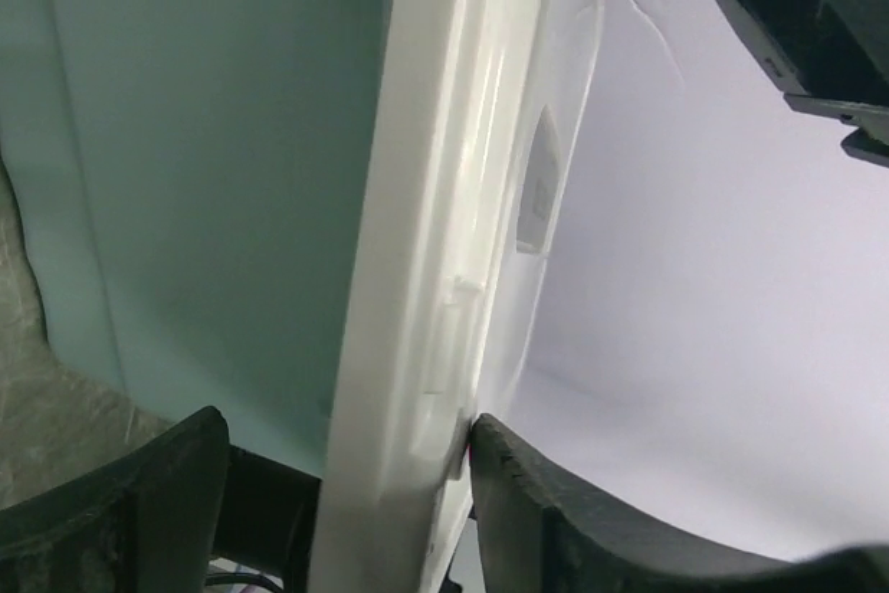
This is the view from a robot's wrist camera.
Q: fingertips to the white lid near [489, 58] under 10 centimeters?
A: yes
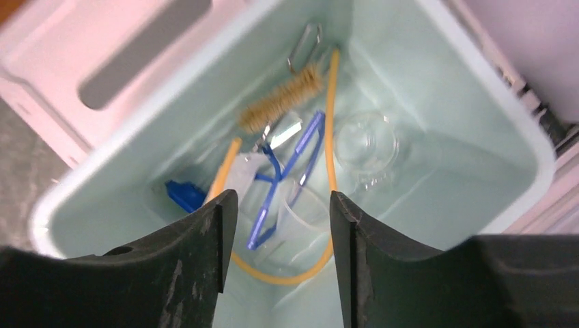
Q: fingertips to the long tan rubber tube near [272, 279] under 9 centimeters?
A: no
